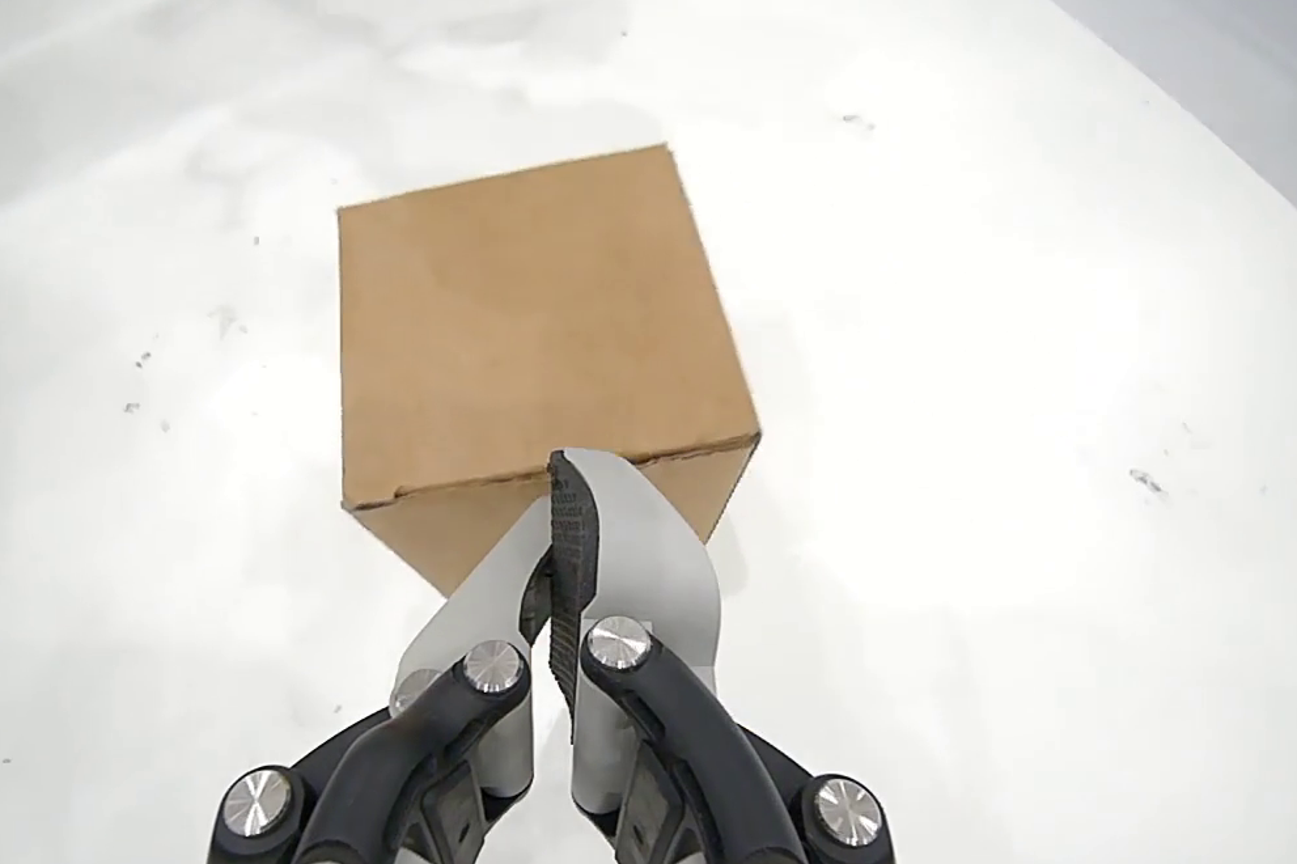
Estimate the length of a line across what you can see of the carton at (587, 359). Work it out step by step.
Real size ≈ 8.1 cm
Endpoints: (342, 410), (730, 331)
Size in the image = √((730 - 342)² + (410 - 331)²) = 396 px
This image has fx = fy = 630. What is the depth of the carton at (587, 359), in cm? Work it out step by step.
Depth = focal length × real size / size in the image = 630 × 8.1 / 396 = 12.9 cm
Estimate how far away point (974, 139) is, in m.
0.247
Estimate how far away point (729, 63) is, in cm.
27.6
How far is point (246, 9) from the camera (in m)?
0.327
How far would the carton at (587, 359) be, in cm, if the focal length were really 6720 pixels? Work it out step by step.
Depth = focal length × real size / size in the image = 6720 × 8.1 / 396 = 137.5 cm
